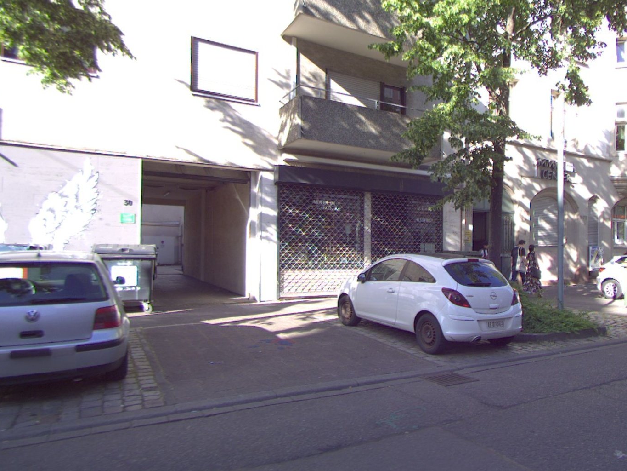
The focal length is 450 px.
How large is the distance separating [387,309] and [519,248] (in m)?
8.74

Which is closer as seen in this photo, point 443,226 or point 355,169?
point 355,169

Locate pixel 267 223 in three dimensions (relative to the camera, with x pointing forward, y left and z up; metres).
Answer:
(12.47, 1.21, 0.31)

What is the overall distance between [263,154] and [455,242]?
725cm

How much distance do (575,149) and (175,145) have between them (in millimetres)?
15902

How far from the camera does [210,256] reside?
56.9 feet

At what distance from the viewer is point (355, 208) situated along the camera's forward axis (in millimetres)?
13579

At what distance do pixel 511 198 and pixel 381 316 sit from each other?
11395 millimetres

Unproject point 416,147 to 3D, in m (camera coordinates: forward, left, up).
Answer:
(8.91, -2.07, 1.68)

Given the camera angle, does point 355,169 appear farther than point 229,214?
No

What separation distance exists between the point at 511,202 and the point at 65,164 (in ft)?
47.5

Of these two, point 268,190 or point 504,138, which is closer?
point 504,138

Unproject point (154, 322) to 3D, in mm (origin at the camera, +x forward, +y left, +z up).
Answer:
(8783, 2961, -1565)

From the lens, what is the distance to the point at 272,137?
1259 cm

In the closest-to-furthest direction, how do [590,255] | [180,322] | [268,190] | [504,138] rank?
[180,322]
[504,138]
[268,190]
[590,255]

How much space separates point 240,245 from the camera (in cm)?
1372

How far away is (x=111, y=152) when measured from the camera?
35.8ft

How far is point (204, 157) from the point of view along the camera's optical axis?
38.8 ft

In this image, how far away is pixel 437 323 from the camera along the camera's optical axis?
6367 millimetres

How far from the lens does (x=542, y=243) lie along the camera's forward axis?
17595 mm

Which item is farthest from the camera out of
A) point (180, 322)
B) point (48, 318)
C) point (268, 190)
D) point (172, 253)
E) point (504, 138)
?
point (172, 253)

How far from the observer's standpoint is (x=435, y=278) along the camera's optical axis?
6698 millimetres

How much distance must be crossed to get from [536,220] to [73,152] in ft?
53.0
